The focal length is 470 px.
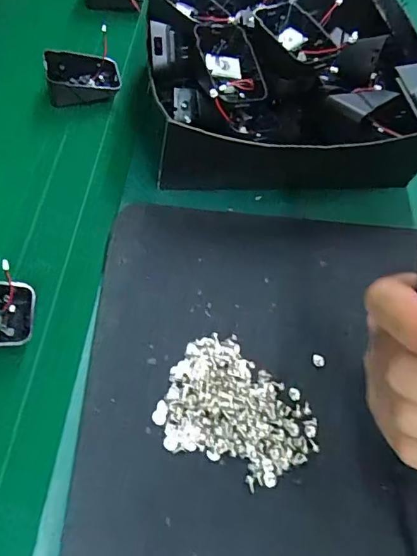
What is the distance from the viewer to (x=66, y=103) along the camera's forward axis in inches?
16.49

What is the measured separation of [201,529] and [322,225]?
0.232m

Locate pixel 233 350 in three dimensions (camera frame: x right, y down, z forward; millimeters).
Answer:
(17, 48, 338)

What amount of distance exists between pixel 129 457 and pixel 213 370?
0.073m

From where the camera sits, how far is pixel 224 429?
0.315m

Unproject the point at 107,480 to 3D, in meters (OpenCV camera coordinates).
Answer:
(-0.060, 0.117, 0.299)

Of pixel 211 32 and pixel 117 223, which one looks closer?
pixel 211 32

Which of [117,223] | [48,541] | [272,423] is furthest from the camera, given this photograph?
[117,223]

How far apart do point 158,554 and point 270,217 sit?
0.240m

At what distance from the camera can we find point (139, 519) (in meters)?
0.295

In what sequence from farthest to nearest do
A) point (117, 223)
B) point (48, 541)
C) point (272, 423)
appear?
point (117, 223) > point (272, 423) > point (48, 541)

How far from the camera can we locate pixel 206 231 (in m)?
0.378

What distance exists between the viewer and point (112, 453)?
12.02 inches

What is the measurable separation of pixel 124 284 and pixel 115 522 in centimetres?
14.4

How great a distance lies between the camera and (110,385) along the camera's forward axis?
322 mm

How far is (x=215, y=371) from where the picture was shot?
32.9 centimetres

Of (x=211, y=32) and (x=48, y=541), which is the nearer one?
(x=48, y=541)

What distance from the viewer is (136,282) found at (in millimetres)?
350

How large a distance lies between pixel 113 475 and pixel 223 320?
11.9cm

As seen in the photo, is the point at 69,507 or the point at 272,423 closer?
the point at 69,507

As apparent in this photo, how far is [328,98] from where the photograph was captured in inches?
13.80

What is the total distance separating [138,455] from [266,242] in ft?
0.585

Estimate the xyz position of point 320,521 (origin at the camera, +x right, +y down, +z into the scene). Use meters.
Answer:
(0.066, 0.141, 0.306)
